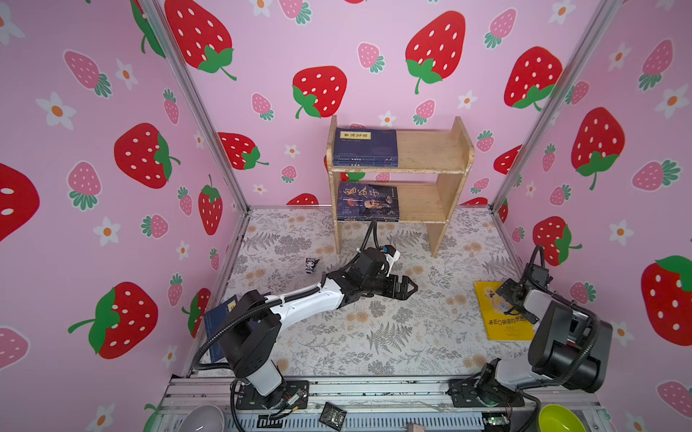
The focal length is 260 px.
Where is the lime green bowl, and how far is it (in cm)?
(553, 417), 71.0 cm
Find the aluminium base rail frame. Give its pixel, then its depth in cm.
(418, 403), 74.5 cm
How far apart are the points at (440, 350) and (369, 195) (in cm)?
56.4
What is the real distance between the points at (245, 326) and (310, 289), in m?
0.14
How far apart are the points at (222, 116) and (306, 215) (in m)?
0.50
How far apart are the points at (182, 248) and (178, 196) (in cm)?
16.7
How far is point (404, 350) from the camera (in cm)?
83.7
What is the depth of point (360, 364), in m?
0.81
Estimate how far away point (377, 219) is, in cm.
88.8
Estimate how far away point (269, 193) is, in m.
1.22
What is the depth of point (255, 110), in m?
0.93
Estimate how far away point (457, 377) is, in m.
0.78
